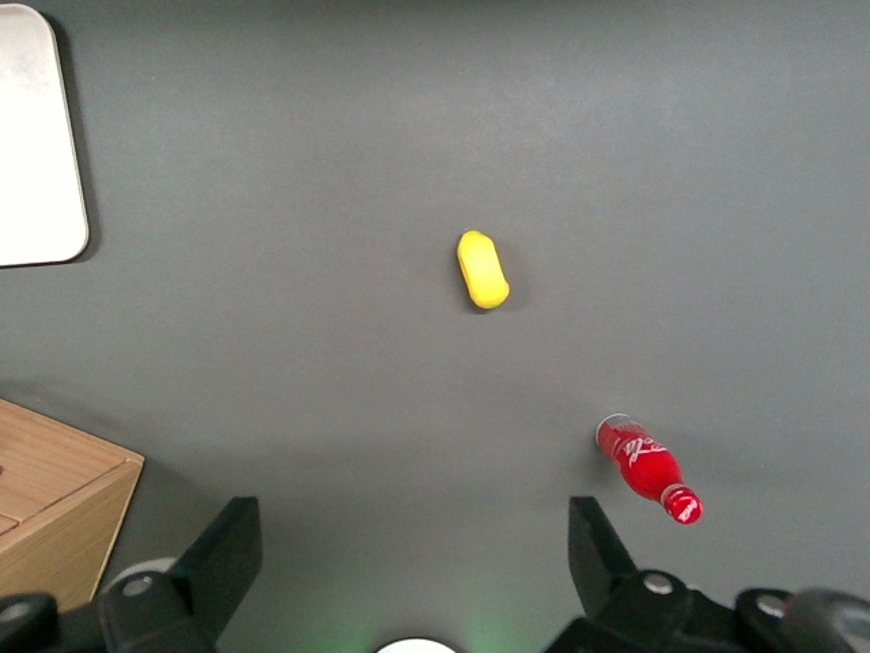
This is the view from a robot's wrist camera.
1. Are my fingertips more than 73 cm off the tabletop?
no
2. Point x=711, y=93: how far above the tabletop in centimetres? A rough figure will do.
Its height is 0 cm.
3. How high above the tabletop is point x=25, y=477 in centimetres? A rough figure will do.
Its height is 10 cm.
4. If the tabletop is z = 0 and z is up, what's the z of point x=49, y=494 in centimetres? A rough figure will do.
It's 11 cm up.
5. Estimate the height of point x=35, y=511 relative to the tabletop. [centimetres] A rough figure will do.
Its height is 14 cm.
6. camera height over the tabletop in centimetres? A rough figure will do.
It's 59 cm up.
